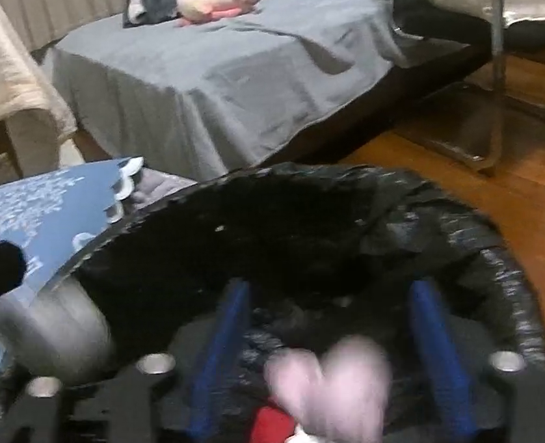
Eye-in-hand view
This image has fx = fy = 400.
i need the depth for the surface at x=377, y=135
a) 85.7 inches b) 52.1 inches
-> b
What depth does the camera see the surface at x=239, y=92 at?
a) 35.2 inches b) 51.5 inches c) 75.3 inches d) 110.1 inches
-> a
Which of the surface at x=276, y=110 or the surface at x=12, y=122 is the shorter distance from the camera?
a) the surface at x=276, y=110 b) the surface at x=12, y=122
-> b
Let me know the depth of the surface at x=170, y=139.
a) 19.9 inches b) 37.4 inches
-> b
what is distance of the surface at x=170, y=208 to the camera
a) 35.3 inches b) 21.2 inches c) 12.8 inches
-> c
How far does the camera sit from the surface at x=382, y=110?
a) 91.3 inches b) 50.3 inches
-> b
